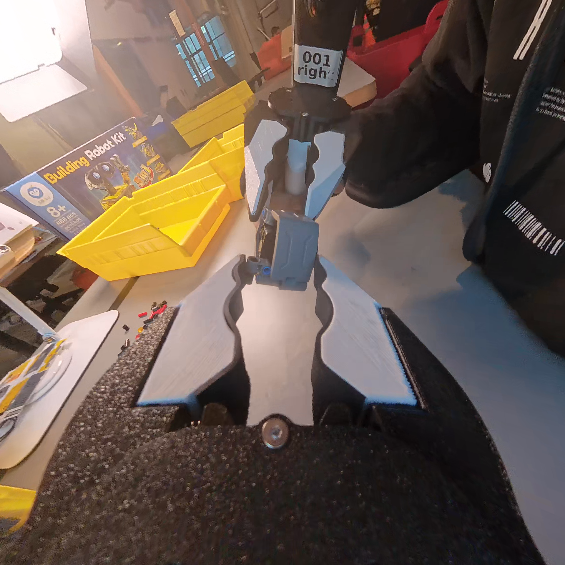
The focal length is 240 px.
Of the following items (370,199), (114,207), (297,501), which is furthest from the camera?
(114,207)

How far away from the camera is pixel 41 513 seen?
1.73 inches

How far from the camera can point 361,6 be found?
106.6 centimetres

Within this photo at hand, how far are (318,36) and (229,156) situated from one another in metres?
0.32

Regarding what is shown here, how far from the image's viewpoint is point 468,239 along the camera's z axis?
7.72 inches

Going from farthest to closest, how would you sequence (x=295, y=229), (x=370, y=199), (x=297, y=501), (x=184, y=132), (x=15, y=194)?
1. (x=184, y=132)
2. (x=15, y=194)
3. (x=370, y=199)
4. (x=295, y=229)
5. (x=297, y=501)

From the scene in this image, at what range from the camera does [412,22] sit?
90.4 centimetres

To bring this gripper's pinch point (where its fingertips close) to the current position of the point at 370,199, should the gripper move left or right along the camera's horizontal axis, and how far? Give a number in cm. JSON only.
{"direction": "right", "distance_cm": 12.2}

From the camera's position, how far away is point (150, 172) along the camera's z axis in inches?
25.08

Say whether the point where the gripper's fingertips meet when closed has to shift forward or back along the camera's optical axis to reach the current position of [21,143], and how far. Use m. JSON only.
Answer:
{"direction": "forward", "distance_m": 0.332}

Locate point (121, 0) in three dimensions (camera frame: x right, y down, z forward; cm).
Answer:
(-261.3, -458.4, 385.2)

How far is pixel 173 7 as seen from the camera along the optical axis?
4050 millimetres

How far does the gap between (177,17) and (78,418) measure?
633.5 centimetres

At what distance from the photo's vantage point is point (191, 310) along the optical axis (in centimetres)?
9.3

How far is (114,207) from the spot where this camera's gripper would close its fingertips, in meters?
0.60

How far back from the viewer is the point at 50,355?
1.279ft

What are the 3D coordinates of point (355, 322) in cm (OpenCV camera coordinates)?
(2.7, 1.5, 8.7)

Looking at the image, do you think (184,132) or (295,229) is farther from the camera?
(184,132)

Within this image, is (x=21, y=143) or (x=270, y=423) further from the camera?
(x=21, y=143)

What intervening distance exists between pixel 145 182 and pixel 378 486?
764 millimetres

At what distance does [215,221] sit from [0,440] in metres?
0.42

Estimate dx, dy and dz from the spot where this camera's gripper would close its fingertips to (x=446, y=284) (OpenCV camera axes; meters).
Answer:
(0.149, 0.016, 0.062)

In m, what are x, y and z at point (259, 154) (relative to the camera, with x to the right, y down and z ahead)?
(-0.016, -0.093, 0.172)

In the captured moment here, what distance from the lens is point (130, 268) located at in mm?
466

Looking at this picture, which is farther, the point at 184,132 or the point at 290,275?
the point at 184,132

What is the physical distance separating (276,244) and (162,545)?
10.9 cm

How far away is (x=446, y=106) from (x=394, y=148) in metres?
0.06
